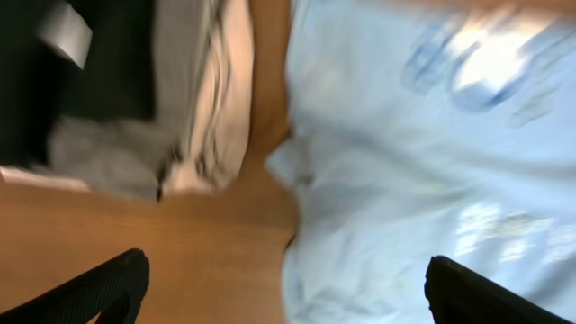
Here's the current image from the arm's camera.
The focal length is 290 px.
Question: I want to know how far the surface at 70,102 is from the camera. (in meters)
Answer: 0.202

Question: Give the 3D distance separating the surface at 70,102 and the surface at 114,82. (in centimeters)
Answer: 4.0

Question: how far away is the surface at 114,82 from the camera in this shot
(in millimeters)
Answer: 193

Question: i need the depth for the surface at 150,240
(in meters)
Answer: 0.354

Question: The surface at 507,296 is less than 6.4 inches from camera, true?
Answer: Yes

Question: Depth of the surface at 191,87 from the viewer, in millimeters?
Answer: 229

